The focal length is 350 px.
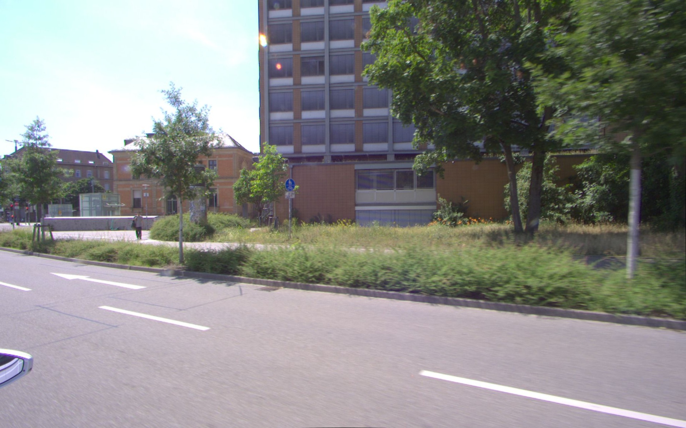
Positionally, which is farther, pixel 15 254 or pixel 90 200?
pixel 90 200

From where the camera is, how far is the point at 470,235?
53.7 ft

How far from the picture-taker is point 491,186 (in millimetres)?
24157

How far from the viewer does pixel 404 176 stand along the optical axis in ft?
92.5

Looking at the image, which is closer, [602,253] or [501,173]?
[602,253]

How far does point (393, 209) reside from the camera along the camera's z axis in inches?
1012

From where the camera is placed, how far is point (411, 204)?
25.3m

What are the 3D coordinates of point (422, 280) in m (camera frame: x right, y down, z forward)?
(1.47, 1.07, 6.56)

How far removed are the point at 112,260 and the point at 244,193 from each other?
22434 millimetres

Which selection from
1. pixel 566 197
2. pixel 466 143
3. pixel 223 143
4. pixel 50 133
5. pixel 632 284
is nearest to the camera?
pixel 632 284

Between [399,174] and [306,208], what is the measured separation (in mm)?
7996

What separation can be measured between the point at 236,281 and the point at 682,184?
57.9 feet

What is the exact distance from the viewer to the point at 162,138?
1069 cm

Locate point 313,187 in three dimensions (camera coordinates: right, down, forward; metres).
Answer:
(-2.28, -2.43, 26.33)

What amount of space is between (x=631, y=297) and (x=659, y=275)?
37.0 inches

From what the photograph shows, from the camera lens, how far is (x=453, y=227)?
19.8m

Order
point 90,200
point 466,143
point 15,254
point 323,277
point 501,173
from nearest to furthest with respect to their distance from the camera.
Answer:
point 323,277, point 466,143, point 15,254, point 501,173, point 90,200

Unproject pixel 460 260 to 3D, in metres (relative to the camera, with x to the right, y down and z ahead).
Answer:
(2.36, 0.77, 7.05)

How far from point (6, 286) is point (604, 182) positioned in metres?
27.2

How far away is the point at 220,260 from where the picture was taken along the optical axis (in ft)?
32.9

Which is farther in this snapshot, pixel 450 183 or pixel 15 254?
pixel 450 183

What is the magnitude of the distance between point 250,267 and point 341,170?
17.8 m

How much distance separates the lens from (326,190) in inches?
1030
